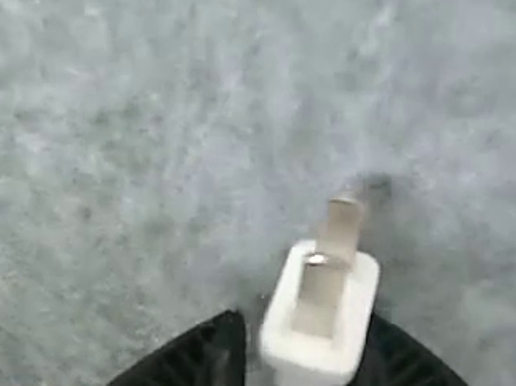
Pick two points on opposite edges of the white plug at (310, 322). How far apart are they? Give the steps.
True size ≈ 1.5 cm
Edge pixels: (267, 311), (364, 336)
Size in pixels = sqrt((364 - 267)^2 + (336 - 311)^2) = 100 px
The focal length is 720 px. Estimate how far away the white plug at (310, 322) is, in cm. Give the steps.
Depth = focal length * true size / size in pixels = 720 * 1.5 / 100 = 10.8 cm
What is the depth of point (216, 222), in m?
0.115
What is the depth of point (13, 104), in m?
0.107
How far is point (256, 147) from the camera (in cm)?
10.9
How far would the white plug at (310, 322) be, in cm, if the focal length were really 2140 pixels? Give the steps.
Depth = focal length * true size / size in pixels = 2140 * 1.5 / 100 = 32.1 cm
